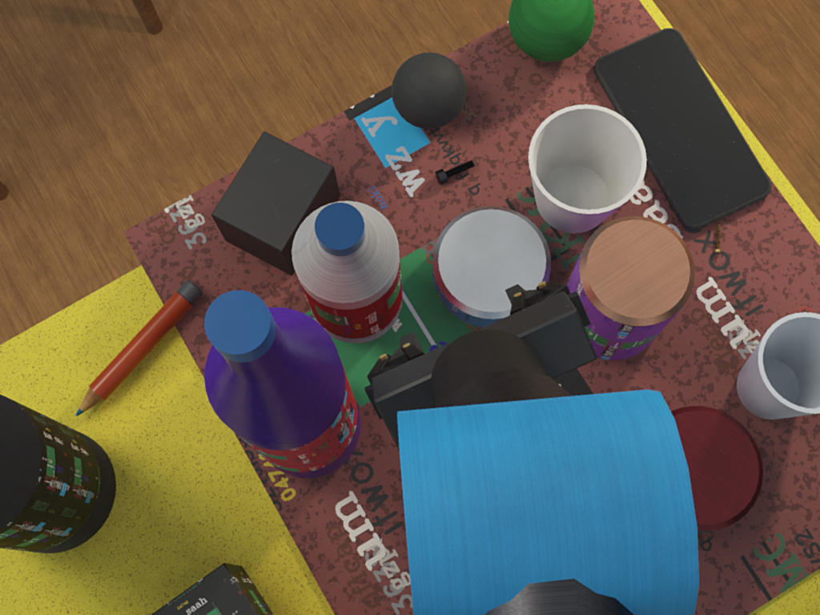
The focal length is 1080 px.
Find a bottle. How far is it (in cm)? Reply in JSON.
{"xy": [279, 385], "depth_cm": 55.2}
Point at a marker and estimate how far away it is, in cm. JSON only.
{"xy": [141, 345], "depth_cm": 78.0}
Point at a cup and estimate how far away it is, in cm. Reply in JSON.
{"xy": [584, 166], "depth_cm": 82.3}
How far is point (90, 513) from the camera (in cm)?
72.6
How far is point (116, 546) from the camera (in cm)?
76.1
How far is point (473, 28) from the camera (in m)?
1.831
